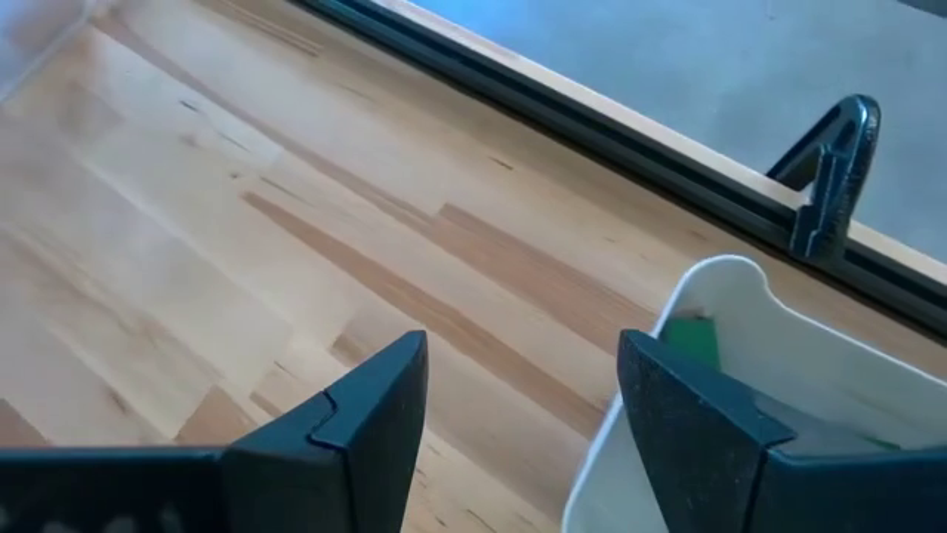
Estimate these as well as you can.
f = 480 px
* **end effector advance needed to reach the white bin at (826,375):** 105mm
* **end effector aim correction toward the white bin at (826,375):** right by 158mm, down by 76mm
